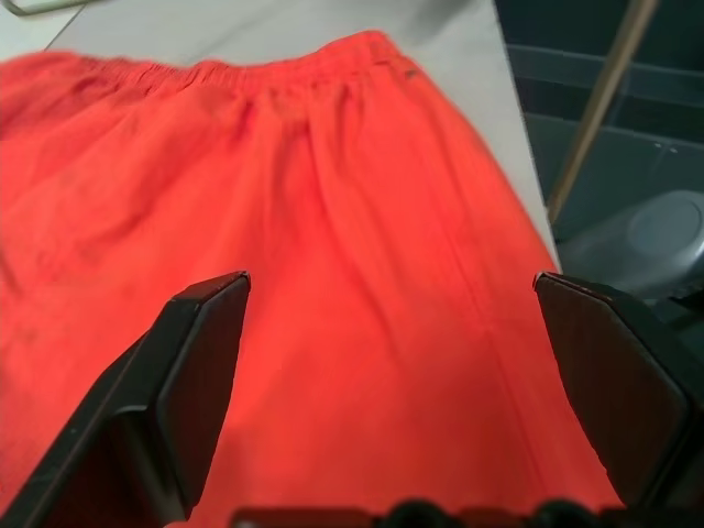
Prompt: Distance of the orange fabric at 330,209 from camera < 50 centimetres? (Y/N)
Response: Y

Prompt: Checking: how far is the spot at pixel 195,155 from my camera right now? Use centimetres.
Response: 23.4 centimetres

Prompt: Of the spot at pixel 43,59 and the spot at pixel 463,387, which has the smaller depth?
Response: the spot at pixel 463,387

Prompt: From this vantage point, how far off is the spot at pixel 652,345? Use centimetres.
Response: 6.7 centimetres

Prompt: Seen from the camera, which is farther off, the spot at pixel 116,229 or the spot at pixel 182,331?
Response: the spot at pixel 116,229

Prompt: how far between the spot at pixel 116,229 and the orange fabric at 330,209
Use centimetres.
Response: 10.7 centimetres

